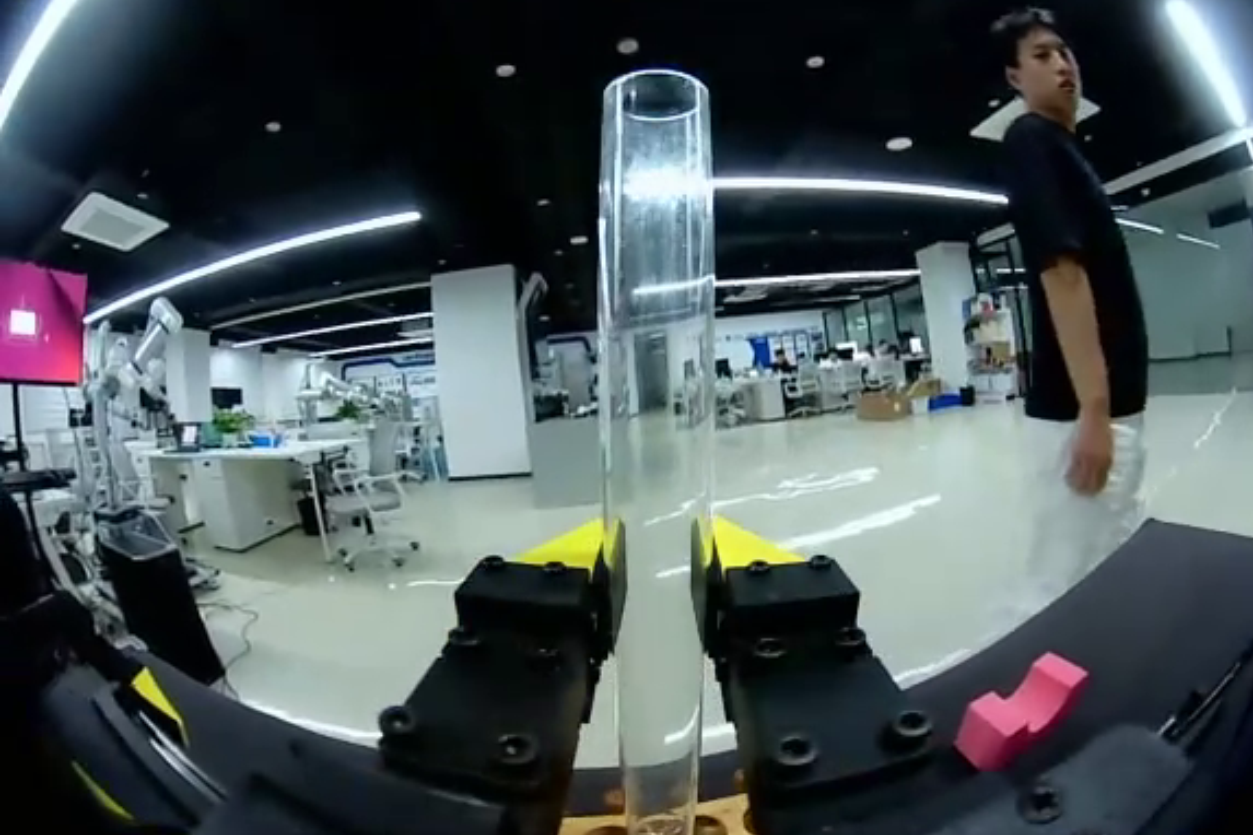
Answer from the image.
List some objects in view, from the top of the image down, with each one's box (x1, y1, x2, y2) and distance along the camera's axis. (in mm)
- white office chair: [864, 356, 899, 391], 5556 mm
- white office chair: [818, 363, 853, 413], 5521 mm
- white office chair: [783, 365, 820, 418], 5497 mm
- white desk: [735, 376, 785, 422], 5466 mm
- cardboard box: [857, 391, 912, 422], 5398 mm
- white office chair: [326, 422, 420, 571], 2412 mm

